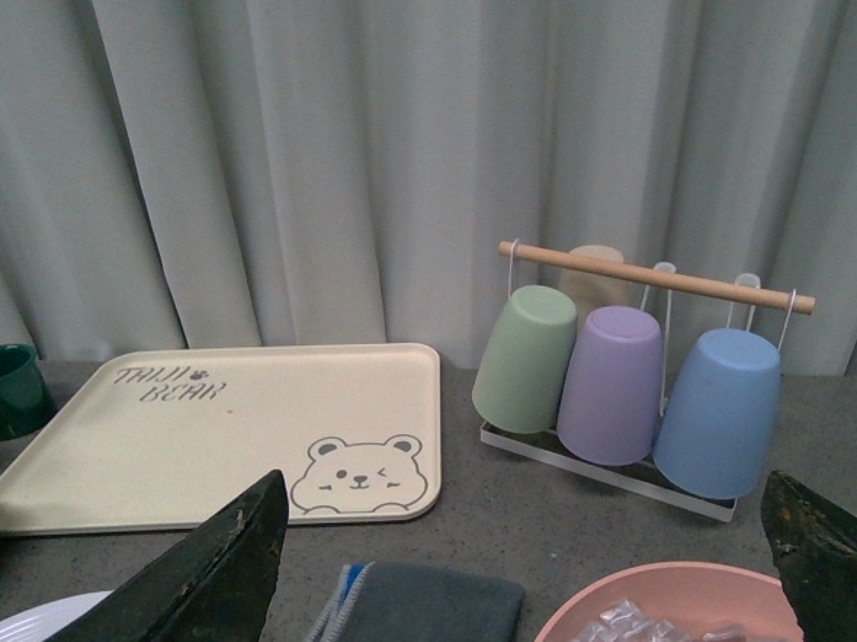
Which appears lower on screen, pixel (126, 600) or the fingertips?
pixel (126, 600)

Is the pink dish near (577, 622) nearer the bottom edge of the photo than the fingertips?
yes

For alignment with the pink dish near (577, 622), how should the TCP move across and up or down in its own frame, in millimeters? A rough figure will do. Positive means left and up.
[-48, -194]

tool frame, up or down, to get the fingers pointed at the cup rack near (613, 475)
down

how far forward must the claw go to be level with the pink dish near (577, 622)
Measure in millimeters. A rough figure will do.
110

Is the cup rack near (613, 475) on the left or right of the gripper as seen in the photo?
right

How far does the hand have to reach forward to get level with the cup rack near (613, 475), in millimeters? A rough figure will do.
297

